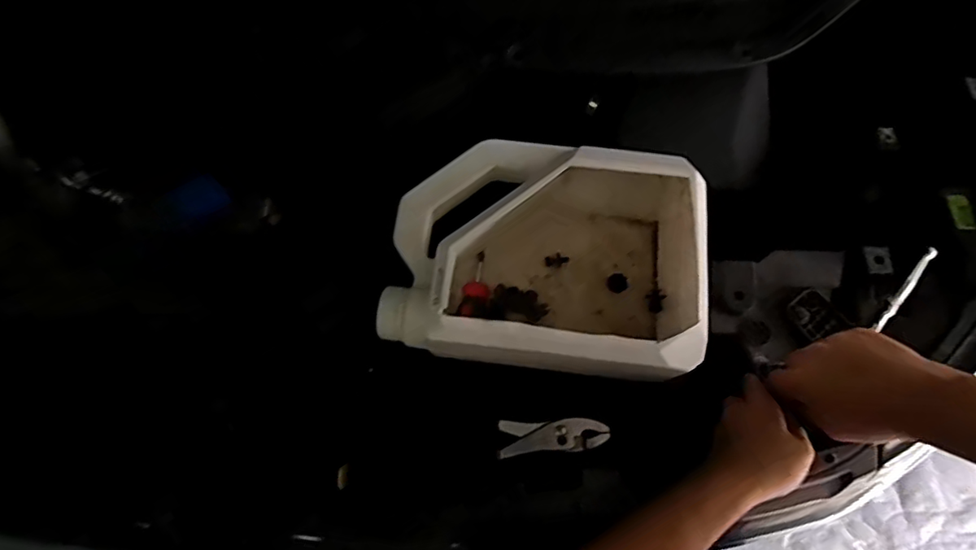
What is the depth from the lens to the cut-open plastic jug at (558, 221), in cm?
50.6
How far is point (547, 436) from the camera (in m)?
0.499
